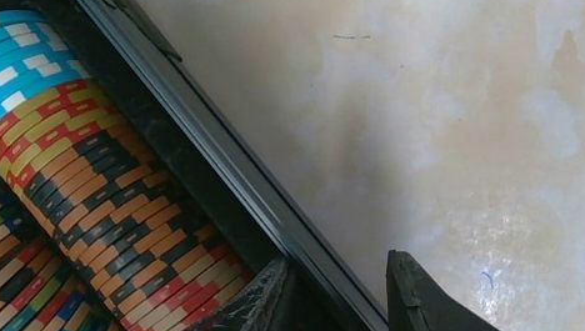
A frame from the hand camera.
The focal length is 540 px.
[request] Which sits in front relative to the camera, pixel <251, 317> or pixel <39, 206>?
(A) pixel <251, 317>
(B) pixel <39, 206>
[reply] A
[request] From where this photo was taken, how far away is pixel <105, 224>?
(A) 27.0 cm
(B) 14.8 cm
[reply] B
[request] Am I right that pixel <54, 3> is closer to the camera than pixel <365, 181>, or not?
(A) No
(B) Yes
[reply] B
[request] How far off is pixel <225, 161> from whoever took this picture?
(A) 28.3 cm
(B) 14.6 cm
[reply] B
